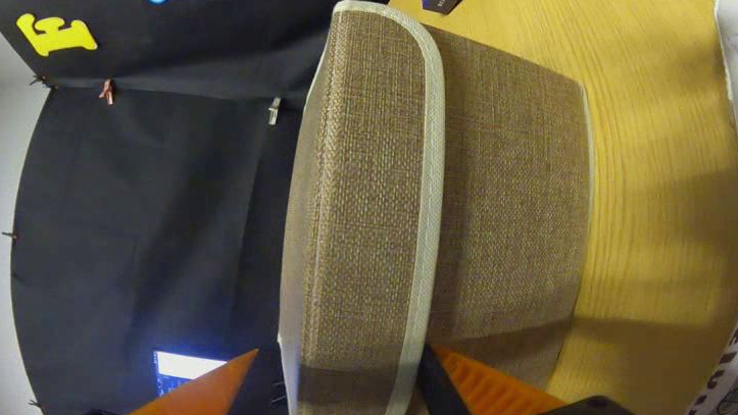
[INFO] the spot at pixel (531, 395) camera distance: 8.8 centimeters.
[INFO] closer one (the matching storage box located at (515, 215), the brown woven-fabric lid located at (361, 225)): The brown woven-fabric lid.
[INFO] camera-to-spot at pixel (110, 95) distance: 97.2 centimeters.
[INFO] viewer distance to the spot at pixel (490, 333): 16.0 centimeters.
